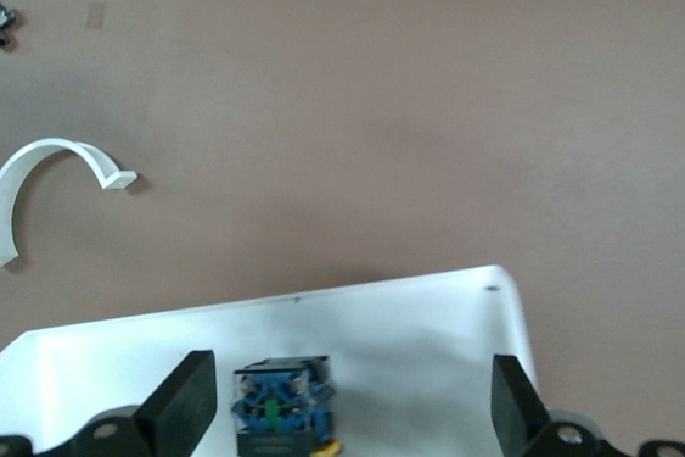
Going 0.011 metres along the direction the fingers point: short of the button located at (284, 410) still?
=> Yep
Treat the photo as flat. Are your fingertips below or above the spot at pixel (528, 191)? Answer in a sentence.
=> In the photo, the fingertips are below the spot at pixel (528, 191).
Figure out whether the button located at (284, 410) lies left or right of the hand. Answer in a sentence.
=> With the gripper as reference, the button located at (284, 410) sits to the left.
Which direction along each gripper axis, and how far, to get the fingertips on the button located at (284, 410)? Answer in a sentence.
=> The gripper should go 0.032 metres to the left, 0.032 metres down and 0.025 metres forward.
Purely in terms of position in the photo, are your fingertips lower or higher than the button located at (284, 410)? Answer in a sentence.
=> In the photo, the fingertips appear higher than the button located at (284, 410).
